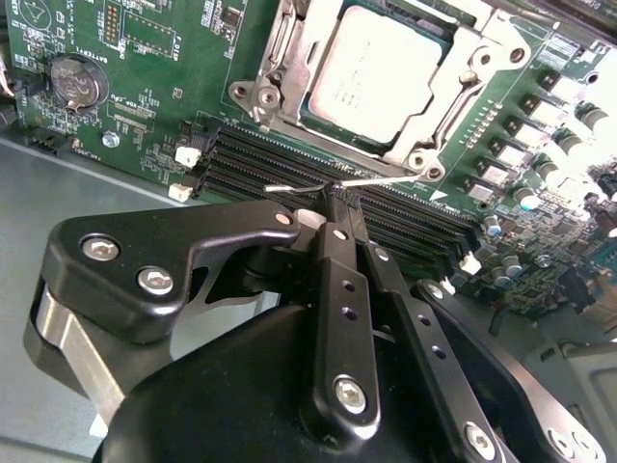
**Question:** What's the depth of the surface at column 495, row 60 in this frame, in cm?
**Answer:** 14.0 centimeters or so.

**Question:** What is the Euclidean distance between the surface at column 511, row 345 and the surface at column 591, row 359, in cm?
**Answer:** Close to 4.0 centimeters.

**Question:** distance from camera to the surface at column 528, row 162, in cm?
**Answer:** The depth is 16.9 centimeters.

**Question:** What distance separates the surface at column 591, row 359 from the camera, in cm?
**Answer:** The depth is 17.4 centimeters.

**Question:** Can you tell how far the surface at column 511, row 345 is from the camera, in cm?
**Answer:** I'd estimate 20.9 centimeters.

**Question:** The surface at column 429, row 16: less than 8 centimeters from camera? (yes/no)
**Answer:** No

